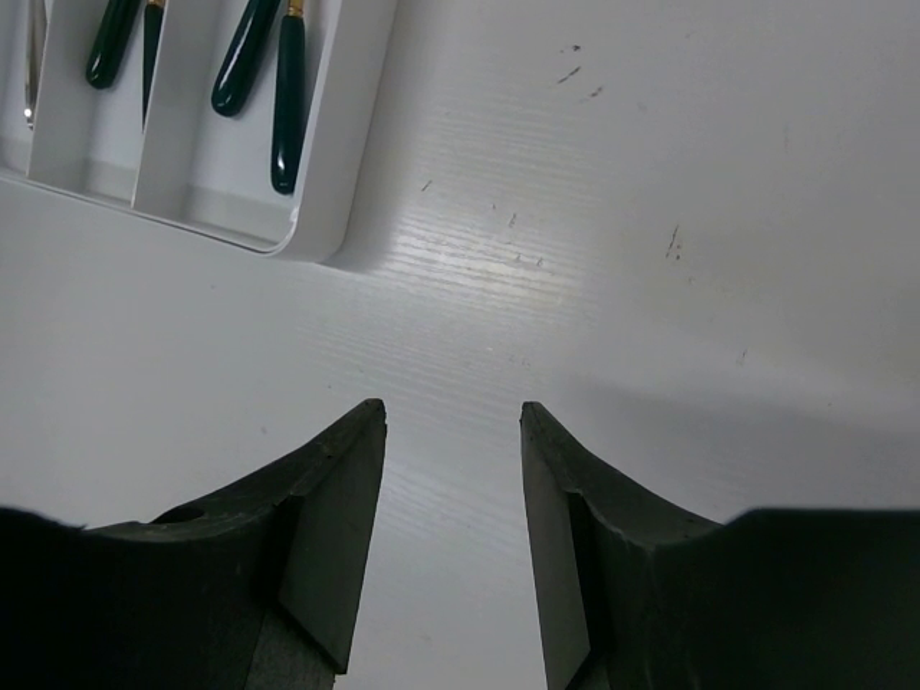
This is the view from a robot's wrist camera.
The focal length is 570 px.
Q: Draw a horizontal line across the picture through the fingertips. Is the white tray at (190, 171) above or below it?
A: In the picture, the white tray at (190, 171) is above the fingertips.
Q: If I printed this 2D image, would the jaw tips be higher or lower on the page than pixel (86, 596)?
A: The jaw tips are higher in the 2D image.
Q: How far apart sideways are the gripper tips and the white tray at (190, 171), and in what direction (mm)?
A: About 154 millimeters left, I think.
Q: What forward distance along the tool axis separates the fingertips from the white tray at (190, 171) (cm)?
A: 19.2 centimeters from the fingertips.
